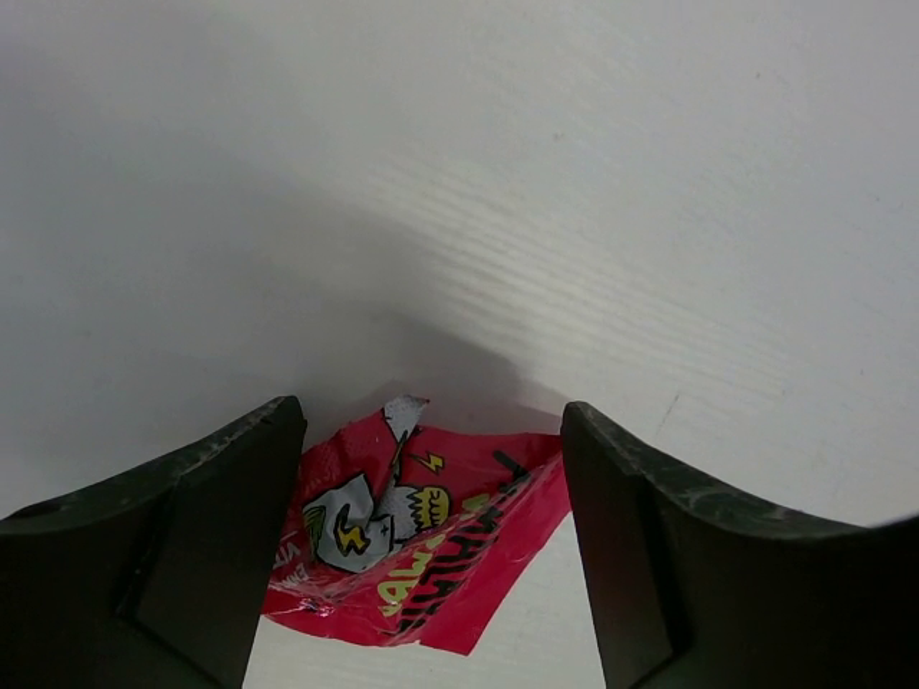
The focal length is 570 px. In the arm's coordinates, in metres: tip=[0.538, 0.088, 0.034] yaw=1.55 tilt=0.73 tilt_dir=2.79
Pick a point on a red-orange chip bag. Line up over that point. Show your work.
Red-orange chip bag: at (417, 523)
Spot straight below the gripper: (428, 413)
Error right in the picture: about -0.006 m
Error up in the picture: about -0.025 m
Picture right, in the arm's axes = (cos(yaw), sin(yaw)) = (cos(1.55), sin(1.55)) = (0.021, 1.000)
Picture up, in the arm's axes = (-sin(yaw), cos(yaw)) = (-1.000, 0.021)
Move = error right * picture right + error up * picture up = -0.006 * (0.021, 1.000) + (-0.025) * (-1.000, 0.021) = (0.025, -0.007) m
Goal = tip + move = (0.538, 0.088) + (0.025, -0.007) = (0.563, 0.081) m
Length of the move = sqrt(0.025^2 + (-0.007)^2) = 0.026 m
Lined up before moving (within 0.02 m)? 0.026 >= 0.02, so no
